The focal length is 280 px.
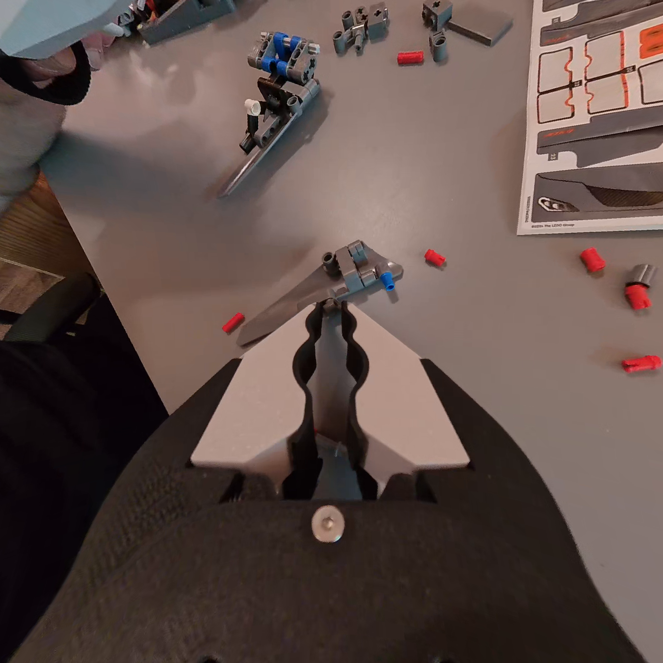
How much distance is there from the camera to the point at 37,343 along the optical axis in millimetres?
326

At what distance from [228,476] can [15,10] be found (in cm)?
17.7

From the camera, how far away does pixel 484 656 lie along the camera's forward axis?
3.7cm

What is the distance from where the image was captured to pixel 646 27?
130 mm

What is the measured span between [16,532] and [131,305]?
0.185 metres

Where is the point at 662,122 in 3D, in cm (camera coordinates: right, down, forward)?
(14.1, -9.0, 11.9)

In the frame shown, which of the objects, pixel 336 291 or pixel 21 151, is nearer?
pixel 336 291

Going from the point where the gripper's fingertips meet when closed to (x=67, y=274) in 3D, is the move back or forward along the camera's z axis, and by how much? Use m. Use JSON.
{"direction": "forward", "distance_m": 0.490}

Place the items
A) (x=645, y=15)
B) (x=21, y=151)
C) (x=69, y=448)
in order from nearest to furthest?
(x=645, y=15) → (x=69, y=448) → (x=21, y=151)

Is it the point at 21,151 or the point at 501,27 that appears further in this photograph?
the point at 21,151

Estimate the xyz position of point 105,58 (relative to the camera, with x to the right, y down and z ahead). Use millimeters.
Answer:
(-243, -293, 299)

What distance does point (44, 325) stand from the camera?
0.481 m

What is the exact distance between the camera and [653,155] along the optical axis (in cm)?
11.9

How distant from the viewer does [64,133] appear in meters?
0.296

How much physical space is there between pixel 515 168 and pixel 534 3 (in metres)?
0.100

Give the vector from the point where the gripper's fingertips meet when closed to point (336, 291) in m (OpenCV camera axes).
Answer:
(0.002, -0.008, 0.006)

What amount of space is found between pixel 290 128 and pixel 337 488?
0.232 m

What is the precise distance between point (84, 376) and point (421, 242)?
0.362 metres

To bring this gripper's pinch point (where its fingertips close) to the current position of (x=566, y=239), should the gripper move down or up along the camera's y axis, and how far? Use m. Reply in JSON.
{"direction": "up", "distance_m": 0.028}

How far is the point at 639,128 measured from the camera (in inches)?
4.78

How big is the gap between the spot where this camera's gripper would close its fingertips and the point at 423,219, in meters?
0.068

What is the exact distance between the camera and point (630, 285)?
115 millimetres

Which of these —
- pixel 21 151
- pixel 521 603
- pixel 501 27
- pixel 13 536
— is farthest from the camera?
pixel 21 151

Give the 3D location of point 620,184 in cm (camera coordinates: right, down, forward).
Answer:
(12.6, -6.4, 12.1)

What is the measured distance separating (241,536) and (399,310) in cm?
12.2

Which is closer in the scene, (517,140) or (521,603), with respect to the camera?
(521,603)

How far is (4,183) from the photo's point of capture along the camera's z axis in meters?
0.302
